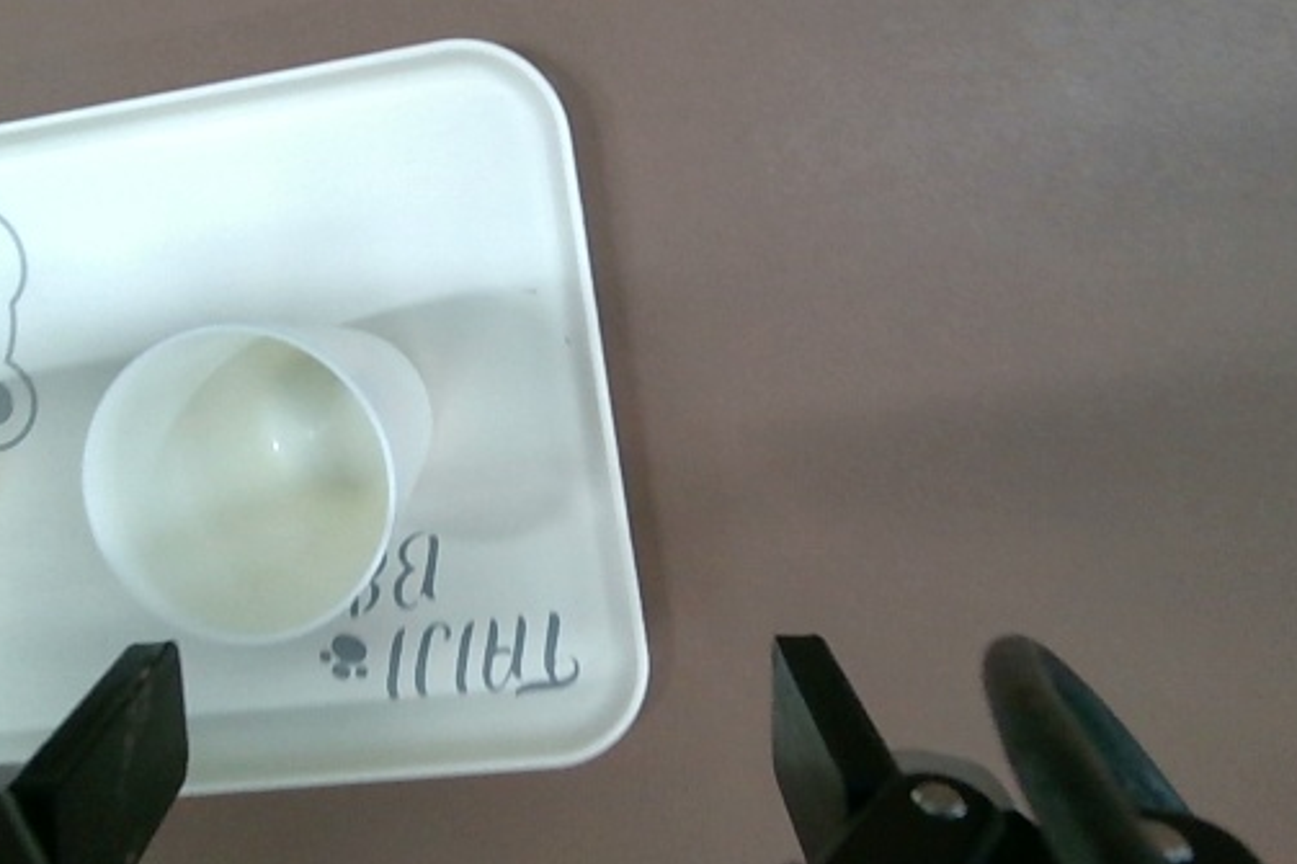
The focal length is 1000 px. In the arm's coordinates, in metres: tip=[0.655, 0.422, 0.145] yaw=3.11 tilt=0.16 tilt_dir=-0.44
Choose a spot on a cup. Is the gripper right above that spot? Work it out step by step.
Cup: at (253, 452)
Going straight down, the gripper lands at: (574, 460)
Error right in the image ≈ -0.102 m
Error up in the image ≈ 0.001 m
Image right, in the arm's axes = (cos(yaw), sin(yaw)) = (cos(3.11), sin(3.11)) = (-1.000, 0.032)
Image up, in the arm's axes = (-sin(yaw), cos(yaw)) = (-0.032, -1.000)
Move = error right × image right + error up × image up = -0.102 × (-1.000, 0.032) + 0.001 × (-0.032, -1.000) = (0.102, -0.004) m
Goal = tip + move = (0.655, 0.422) + (0.102, -0.004) = (0.757, 0.418) m
Length of the move = √(0.102² + (-0.004)²) = 0.102 m
Lined up (within 0.02 m)? 0.102 ≥ 0.02, so no
